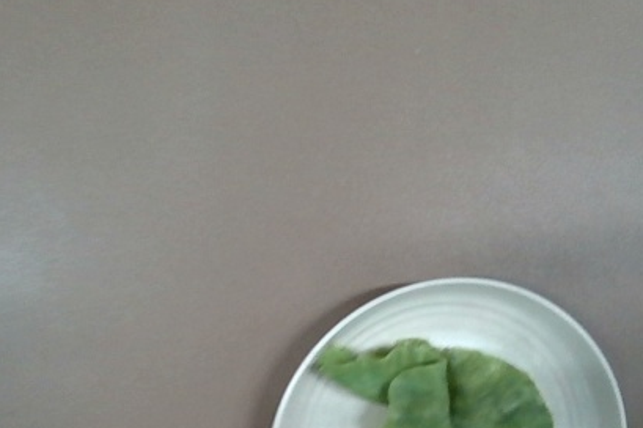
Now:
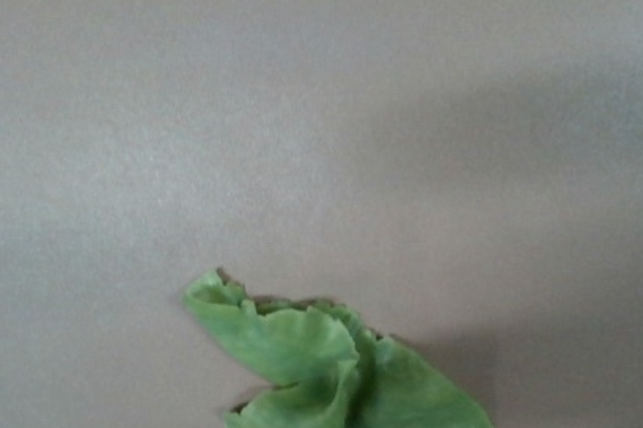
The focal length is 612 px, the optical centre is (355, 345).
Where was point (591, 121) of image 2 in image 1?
[17, 248]
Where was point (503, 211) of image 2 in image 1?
out of view
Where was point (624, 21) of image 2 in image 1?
[36, 186]
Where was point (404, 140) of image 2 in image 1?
out of view
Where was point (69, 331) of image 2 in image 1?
out of view
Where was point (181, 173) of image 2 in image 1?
out of view
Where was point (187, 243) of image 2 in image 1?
out of view
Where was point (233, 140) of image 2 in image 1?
out of view
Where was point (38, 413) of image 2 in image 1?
out of view
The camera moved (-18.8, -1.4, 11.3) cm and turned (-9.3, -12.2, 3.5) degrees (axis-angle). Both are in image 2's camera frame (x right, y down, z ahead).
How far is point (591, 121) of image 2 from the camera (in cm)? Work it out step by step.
In image 1: (17, 248)
Lens distortion: small
Without the rotation = (17, 248) rotated by (9.3, 12.2, -3.5) degrees = (155, 172)
Parallax in x = 155 - 591 = -436 px
Pixels from centre = 155 - 355 = -200 px
Depth = (focal length · move right - pixels from centre · move ahead) / parallax = (612 · (-18.8) - (-200) · 11.3) / (-436) = (-11505.6 - (-2260)) / (-436) = -9245.6 / (-436) = 21.2 cm
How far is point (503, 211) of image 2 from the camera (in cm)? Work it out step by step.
In image 1: out of view, so can't triangulate
Depth ≈ 21.9 cm
